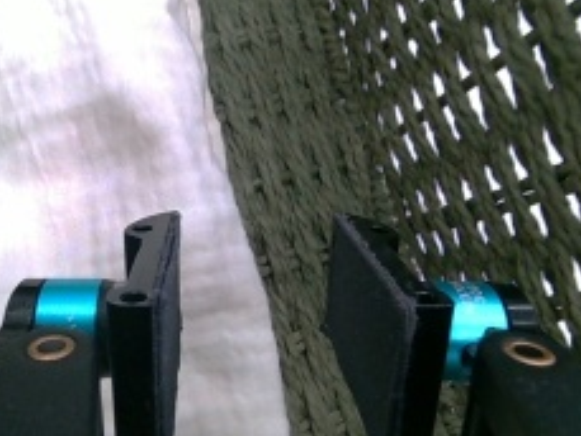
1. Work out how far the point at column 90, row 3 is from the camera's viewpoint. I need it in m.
Depth: 0.140 m.
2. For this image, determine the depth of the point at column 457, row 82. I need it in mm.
142 mm or so.
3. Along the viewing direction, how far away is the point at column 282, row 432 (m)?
The point at column 282, row 432 sits about 0.148 m away.
